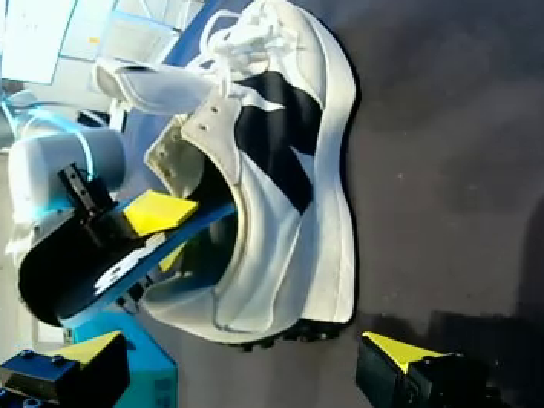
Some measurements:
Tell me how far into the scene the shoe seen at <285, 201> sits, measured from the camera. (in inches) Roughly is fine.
7
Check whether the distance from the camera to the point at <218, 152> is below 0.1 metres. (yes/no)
No.
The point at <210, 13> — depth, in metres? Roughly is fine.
0.50
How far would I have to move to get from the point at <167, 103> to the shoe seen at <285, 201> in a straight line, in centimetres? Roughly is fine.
9
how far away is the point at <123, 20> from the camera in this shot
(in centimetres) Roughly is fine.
295
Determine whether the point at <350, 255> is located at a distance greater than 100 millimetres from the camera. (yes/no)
Yes.
